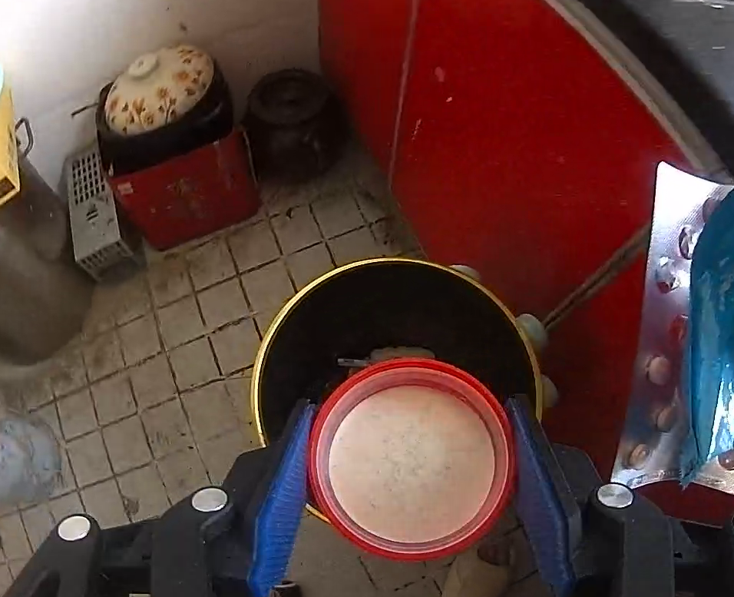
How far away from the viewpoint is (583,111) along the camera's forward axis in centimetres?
34.2

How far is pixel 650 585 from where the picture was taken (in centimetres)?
4.8

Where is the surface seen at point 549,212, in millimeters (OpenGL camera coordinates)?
(186, 89, -455)

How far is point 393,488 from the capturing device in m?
0.111

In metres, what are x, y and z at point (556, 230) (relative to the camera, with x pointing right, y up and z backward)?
(0.193, 0.070, -0.455)

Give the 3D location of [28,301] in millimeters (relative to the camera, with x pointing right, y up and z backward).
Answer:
(-659, -8, -744)

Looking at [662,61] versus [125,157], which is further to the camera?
[125,157]

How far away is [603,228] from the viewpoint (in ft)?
1.253

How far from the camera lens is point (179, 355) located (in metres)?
0.910

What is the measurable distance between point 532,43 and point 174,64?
0.651 meters

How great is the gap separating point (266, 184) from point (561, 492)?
3.477 feet

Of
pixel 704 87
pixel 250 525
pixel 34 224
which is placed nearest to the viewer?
pixel 250 525

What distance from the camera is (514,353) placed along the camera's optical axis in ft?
1.444

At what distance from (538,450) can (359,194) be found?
1006 mm

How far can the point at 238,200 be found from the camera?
0.950 meters

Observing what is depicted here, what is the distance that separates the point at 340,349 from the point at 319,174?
0.564 m

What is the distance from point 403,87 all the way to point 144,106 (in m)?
0.449

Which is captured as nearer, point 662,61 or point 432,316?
point 662,61

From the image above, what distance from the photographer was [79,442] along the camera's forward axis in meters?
0.831

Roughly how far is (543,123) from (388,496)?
394 millimetres

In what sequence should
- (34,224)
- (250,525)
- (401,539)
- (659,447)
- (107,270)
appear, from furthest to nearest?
(107,270), (34,224), (659,447), (401,539), (250,525)

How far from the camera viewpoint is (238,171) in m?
0.879

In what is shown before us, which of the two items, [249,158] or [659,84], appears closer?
[659,84]
